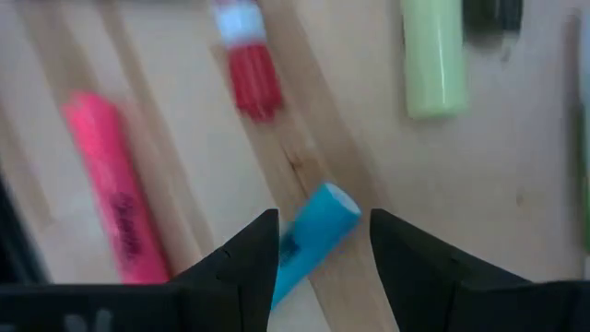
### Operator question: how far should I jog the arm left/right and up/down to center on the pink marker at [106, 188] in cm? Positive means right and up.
-9.2, 0.3

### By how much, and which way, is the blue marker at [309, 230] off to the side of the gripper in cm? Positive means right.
-0.6

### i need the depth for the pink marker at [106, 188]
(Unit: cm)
12.7

